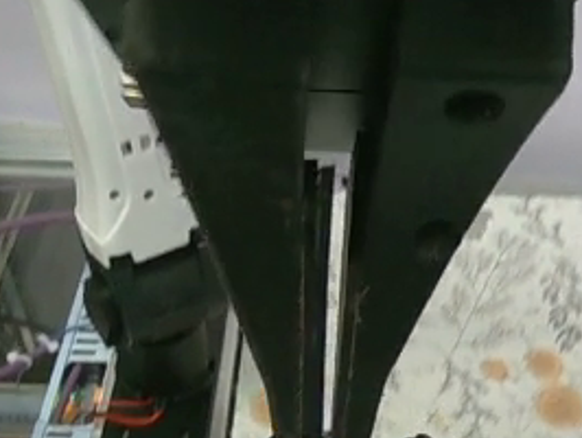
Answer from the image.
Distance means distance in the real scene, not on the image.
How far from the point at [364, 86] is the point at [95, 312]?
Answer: 17.0 inches
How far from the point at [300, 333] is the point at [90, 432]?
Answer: 18.5 inches
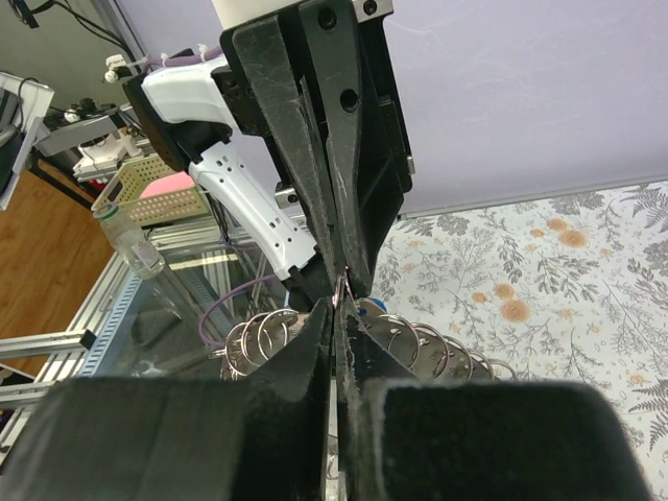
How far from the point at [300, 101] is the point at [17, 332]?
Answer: 81.3 inches
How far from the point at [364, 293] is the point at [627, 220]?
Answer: 27.3 inches
